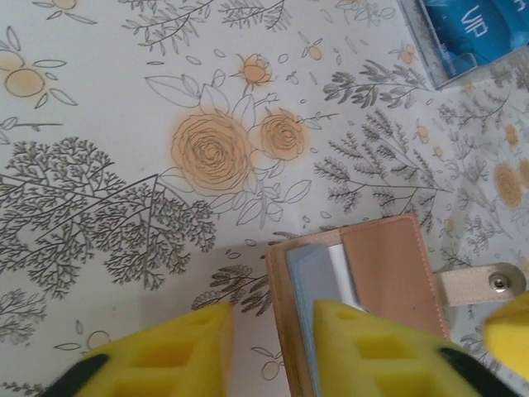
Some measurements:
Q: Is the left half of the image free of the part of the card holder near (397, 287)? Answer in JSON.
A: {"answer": "yes"}
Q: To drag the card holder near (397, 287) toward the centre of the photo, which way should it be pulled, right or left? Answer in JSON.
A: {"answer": "left"}
